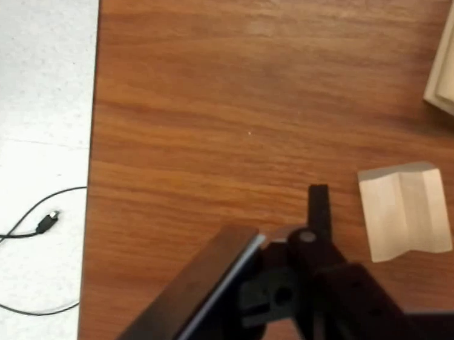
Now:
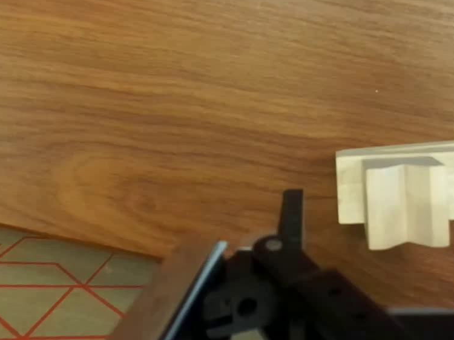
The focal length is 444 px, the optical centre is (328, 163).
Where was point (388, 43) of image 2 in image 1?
out of view
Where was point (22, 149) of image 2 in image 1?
out of view
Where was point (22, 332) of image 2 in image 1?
out of view
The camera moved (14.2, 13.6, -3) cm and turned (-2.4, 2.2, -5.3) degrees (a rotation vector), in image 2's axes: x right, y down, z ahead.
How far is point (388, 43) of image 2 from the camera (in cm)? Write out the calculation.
Same point in image 1: out of view, so can't triangulate
Estimated depth ~ 22.4 cm
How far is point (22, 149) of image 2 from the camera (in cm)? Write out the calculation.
Same point in image 1: out of view, so can't triangulate
Estimated depth ~ 23.8 cm
